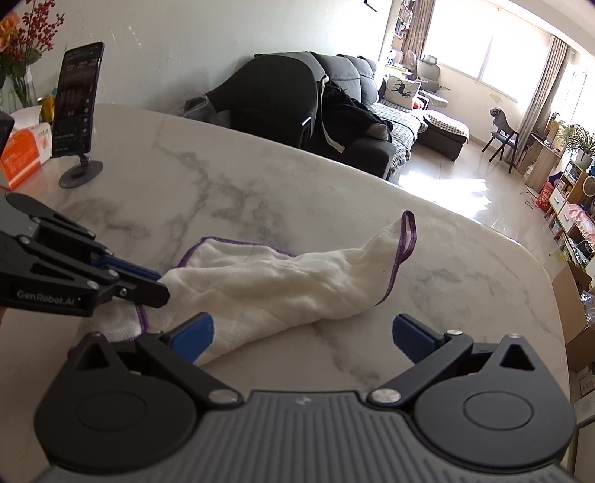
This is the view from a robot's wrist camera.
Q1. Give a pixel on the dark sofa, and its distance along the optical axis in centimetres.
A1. (298, 97), 98.2 centimetres

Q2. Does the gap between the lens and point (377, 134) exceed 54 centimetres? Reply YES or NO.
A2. YES

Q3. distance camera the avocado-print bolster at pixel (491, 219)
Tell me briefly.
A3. No avocado-print bolster in view, so I can't say.

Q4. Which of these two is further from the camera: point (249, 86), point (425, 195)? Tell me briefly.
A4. Comparing point (425, 195) and point (249, 86), the more distant object is point (425, 195).

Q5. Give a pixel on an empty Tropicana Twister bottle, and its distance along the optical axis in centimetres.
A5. I don't see any empty Tropicana Twister bottle in this image.

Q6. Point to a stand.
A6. (80, 174)

